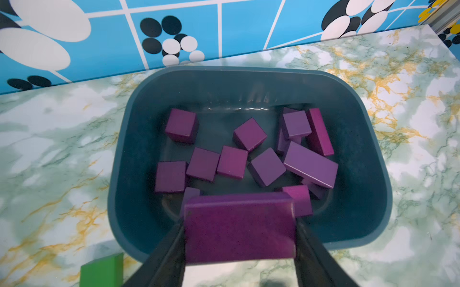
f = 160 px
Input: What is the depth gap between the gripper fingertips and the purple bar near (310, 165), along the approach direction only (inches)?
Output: Roughly 3.3 in.
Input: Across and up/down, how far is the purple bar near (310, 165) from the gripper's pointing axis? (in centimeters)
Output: It's 8.1 cm right and 2.3 cm down.
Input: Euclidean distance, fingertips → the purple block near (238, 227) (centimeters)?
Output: 1.2 cm, roughly.
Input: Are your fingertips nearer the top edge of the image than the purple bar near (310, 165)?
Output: No.
